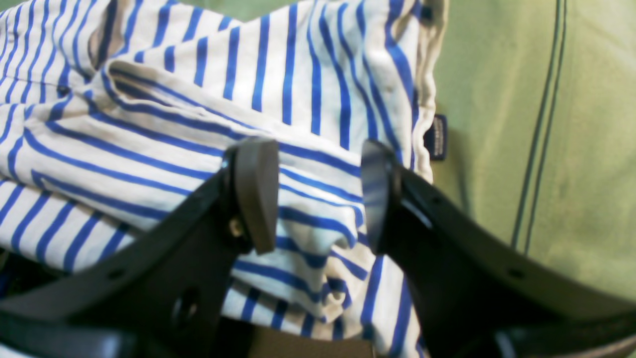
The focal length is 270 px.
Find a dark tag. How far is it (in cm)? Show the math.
Pixel: (437, 136)
Edge pixels: (434, 160), (436, 114)
Size in the image = √((436 − 434)² + (160 − 114)²) = 46 px
Real size ≈ 3.2 cm
Depth = focal length × real size ÷ size in the image = 270 × 3.2 ÷ 46 = 18.8 cm
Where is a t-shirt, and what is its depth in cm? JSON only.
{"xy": [149, 125], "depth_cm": 16.9}
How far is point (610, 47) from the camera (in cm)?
19.8
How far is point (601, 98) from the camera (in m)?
0.191
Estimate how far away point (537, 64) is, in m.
0.196
